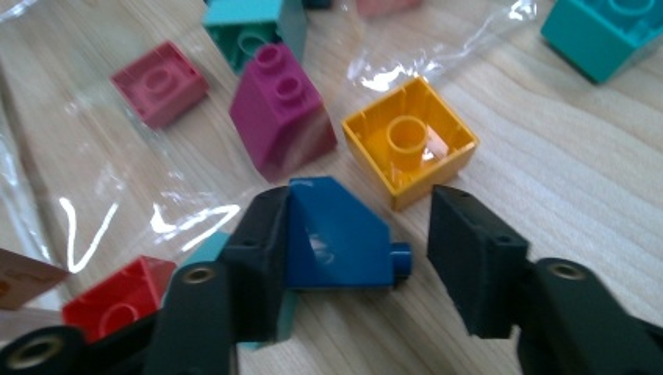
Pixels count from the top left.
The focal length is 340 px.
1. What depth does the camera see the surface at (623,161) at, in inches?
~4.6 in.
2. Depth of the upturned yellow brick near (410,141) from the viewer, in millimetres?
~117 mm.
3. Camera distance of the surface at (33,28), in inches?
~7.7 in.
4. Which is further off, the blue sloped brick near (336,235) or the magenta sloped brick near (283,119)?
The magenta sloped brick.
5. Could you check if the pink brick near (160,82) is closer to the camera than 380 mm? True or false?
True.
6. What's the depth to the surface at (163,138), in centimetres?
~15.3 cm.
